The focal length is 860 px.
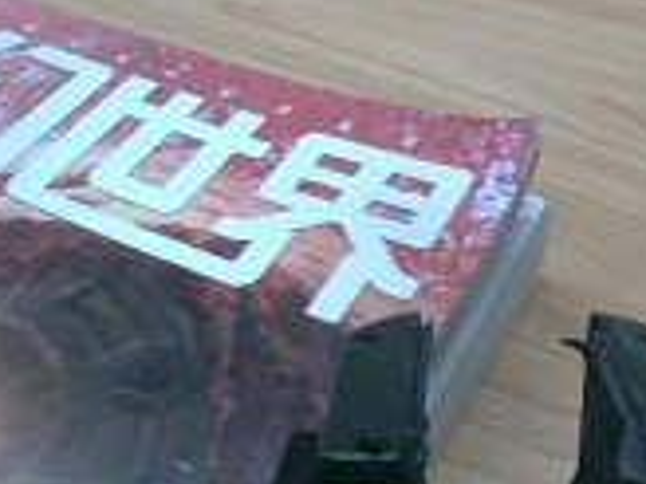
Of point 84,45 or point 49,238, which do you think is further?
point 84,45

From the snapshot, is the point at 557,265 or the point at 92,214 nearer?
the point at 92,214

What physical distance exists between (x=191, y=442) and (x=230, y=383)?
11mm

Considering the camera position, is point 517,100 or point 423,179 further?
point 517,100

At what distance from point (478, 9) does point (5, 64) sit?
132 millimetres

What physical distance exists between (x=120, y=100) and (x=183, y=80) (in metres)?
0.014

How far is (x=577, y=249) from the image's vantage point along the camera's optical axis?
7.49 inches

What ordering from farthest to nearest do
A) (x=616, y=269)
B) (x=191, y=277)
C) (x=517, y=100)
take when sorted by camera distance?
(x=517, y=100) > (x=616, y=269) > (x=191, y=277)

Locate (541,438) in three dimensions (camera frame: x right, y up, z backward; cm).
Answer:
(4.2, -3.8, -15.9)

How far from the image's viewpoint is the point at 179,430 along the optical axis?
0.128 m

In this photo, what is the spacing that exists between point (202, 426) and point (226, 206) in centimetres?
4.7

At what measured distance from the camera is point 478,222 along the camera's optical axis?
5.81 inches

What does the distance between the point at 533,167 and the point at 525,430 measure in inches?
1.99

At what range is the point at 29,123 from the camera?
0.183 meters

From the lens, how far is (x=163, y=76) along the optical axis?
0.191 meters

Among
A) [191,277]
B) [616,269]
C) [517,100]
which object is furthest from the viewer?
[517,100]

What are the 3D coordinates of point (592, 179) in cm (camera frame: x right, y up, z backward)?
(6.6, 1.5, -20.5)

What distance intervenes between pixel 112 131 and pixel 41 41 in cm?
3.7

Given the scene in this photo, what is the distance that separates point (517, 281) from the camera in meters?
0.169

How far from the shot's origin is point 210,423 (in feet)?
0.421

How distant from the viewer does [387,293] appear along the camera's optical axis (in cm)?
14.1

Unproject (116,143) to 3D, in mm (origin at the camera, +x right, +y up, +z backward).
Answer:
(-40, 19, -177)

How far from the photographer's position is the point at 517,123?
0.158m
